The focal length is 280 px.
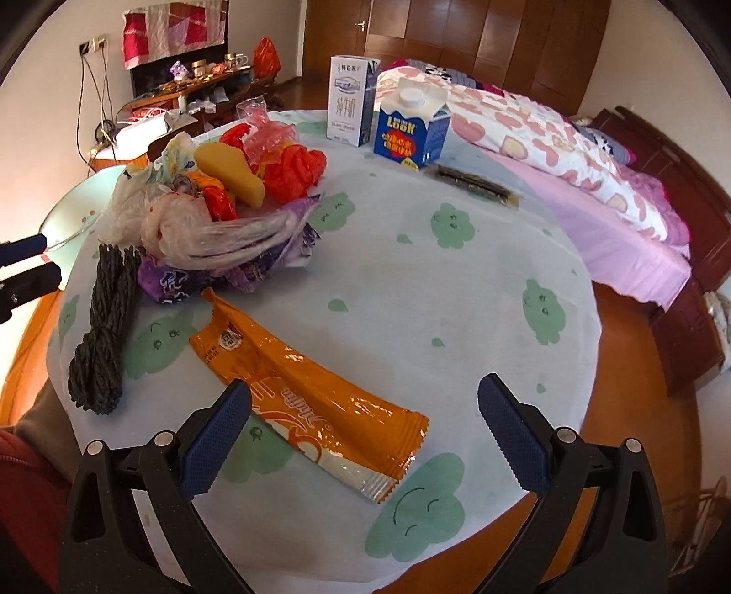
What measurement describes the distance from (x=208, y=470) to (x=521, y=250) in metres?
0.295

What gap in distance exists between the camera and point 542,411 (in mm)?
151

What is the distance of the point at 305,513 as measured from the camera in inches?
4.26

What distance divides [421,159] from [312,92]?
3.310 metres

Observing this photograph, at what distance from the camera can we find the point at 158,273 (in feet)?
0.537

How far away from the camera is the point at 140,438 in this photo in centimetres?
11.2

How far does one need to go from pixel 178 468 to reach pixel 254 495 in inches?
3.03

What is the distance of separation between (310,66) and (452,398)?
14.280 feet

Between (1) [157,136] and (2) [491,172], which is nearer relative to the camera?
(2) [491,172]

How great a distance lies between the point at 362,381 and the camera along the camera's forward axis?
0.161 metres

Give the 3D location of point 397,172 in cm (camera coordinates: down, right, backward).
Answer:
(-15.6, 4.3, -31.8)

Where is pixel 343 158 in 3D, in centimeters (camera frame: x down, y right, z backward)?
(-18.0, -2.3, -32.8)

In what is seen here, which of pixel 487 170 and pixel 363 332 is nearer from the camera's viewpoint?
pixel 363 332

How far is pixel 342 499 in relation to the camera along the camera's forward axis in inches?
4.53

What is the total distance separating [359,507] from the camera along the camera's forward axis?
0.372 feet

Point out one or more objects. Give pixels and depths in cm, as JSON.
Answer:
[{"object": "orange wrapper", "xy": [311, 402], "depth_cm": 13.3}]

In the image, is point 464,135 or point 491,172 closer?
point 491,172

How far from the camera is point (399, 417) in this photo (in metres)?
0.124
